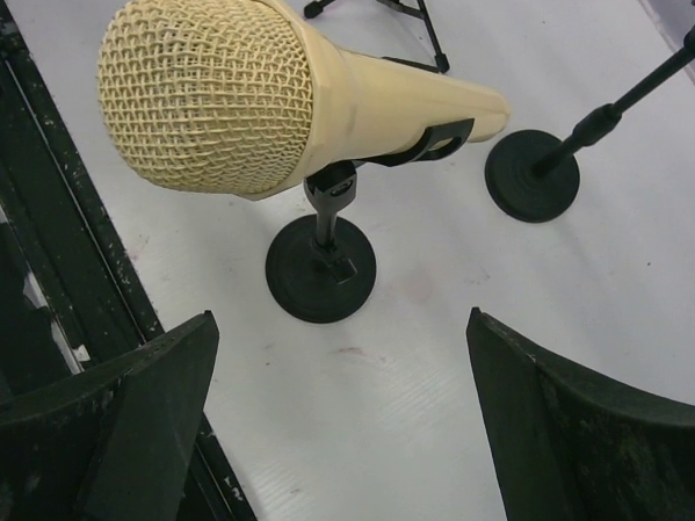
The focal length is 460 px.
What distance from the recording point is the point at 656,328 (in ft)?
1.651

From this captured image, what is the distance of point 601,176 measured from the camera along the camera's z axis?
533 mm

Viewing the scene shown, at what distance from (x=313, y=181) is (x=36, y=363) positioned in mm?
396

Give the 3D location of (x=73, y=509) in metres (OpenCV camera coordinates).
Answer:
(-0.046, 0.041, 0.076)

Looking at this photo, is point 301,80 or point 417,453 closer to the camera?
point 301,80

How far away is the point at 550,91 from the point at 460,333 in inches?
12.57

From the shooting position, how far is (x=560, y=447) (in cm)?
8.1

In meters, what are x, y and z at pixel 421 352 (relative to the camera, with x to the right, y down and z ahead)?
(0.078, 0.097, 0.478)

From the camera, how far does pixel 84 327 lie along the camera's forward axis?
0.456 metres

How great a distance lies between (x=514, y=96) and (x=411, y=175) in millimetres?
167

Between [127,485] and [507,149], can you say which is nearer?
[127,485]

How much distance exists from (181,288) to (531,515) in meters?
0.431

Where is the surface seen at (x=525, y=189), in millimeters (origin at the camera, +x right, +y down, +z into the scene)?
(200, -80, 506)

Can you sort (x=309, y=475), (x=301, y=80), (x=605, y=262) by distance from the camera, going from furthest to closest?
(x=605, y=262) > (x=309, y=475) > (x=301, y=80)

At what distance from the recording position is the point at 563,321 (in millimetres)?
496

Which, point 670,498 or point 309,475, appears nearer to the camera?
point 670,498

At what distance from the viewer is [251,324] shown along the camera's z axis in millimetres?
470

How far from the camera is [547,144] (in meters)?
0.519

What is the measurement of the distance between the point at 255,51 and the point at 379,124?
5.8cm

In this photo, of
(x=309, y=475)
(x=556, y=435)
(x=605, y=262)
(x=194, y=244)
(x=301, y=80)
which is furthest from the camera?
(x=605, y=262)

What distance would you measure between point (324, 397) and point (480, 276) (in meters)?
0.212

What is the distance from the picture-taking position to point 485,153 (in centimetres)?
52.6

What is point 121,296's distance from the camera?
0.469 meters
